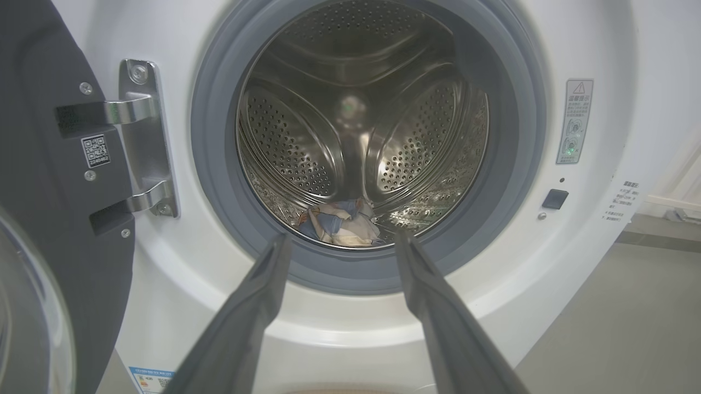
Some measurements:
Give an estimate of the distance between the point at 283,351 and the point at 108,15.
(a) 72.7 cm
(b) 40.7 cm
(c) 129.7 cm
b
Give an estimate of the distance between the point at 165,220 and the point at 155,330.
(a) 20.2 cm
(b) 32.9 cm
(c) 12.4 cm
a
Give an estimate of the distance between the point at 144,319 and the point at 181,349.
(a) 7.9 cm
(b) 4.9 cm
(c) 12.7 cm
a
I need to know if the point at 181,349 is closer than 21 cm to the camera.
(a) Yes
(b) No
b
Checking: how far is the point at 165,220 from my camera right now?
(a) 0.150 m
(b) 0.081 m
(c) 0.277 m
c
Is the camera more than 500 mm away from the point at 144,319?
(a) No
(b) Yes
a
